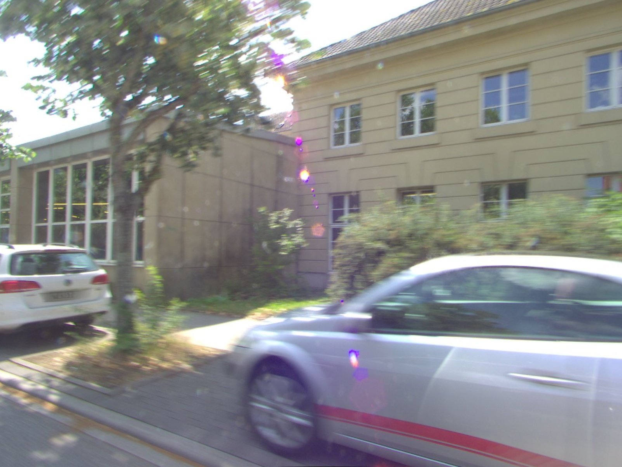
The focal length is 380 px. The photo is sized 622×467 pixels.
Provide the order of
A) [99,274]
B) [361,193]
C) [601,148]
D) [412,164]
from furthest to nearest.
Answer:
[361,193]
[412,164]
[601,148]
[99,274]

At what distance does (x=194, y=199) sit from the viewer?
10.3m

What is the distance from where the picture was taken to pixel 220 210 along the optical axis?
11156mm

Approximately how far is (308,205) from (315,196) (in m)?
0.41

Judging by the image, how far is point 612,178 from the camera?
9559 millimetres

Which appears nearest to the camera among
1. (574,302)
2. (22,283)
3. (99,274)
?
(574,302)

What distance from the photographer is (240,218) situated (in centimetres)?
1181

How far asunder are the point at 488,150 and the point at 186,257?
8968 mm

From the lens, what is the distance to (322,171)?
14054 mm

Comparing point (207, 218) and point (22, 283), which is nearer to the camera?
point (22, 283)

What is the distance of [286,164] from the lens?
45.6 ft

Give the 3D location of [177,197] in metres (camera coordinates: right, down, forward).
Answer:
(-3.41, -0.89, 9.91)

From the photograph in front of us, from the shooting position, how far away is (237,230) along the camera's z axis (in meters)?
11.7

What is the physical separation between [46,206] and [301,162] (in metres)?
9.52

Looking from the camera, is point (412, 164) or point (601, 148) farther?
point (412, 164)

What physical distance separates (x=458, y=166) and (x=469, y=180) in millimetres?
532

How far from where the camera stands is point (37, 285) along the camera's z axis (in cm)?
575

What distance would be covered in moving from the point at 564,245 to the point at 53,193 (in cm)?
1490

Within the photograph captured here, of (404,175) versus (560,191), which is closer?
(560,191)

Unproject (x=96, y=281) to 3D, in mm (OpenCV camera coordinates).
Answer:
(-3612, 771, 6543)

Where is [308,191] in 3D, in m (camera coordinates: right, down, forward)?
(-0.11, -1.51, 14.36)

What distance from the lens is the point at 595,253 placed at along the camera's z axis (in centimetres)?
499

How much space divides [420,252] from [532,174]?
5828mm
